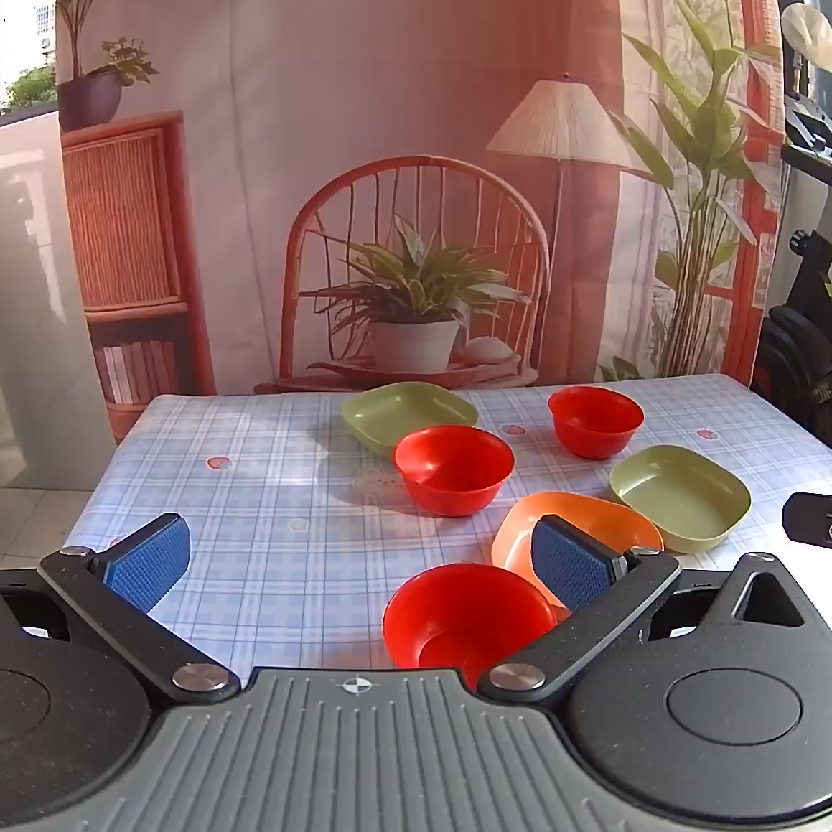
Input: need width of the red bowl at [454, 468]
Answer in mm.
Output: Approx. 111 mm
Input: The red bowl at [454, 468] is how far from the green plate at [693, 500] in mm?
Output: Approx. 270 mm
